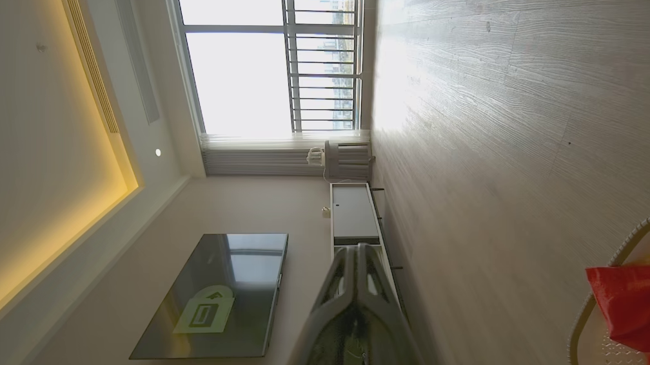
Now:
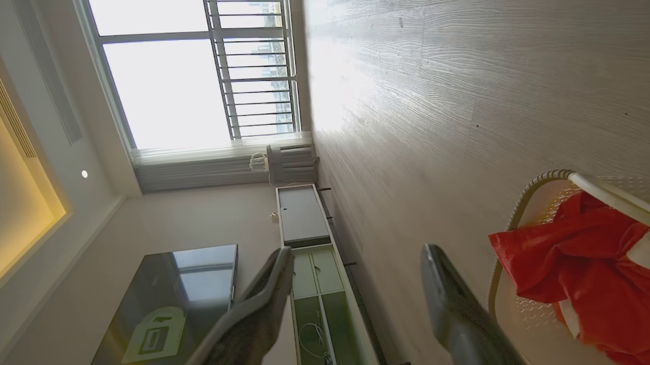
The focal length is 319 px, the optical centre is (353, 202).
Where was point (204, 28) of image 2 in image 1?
[279, 22]
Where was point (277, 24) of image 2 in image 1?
[347, 21]
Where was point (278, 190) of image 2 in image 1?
[332, 185]
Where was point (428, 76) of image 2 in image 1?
[514, 84]
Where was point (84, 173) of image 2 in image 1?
[157, 151]
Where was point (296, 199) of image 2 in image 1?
[349, 196]
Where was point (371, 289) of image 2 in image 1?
[416, 297]
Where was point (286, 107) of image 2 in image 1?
[348, 105]
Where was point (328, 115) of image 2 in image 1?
[390, 115]
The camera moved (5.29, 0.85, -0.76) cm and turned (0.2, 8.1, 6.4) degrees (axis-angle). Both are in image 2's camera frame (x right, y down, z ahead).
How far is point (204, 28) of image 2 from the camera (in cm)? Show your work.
Same point in image 1: (279, 22)
Lens distortion: small
Corrected for the turn = (279, 22) rotated by (-0.2, -8.1, -6.4) degrees = (209, 27)
Disparity in x = 209 - 204 = 5 px, too small to triangulate
Estimated depth ~ 338.5 cm
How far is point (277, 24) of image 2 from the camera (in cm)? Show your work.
Same point in image 1: (347, 21)
Lens distortion: small
Corrected for the turn = (347, 21) rotated by (-0.2, -8.1, -6.4) degrees = (281, 24)
Disparity in x = 281 - 277 = 4 px, too small to triangulate
Estimated depth ~ 345.1 cm
